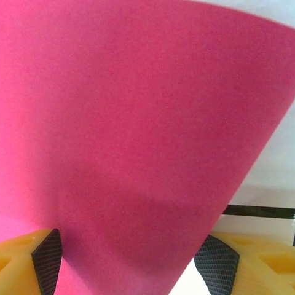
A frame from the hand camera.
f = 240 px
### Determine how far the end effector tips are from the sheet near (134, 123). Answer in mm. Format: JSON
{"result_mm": 50}

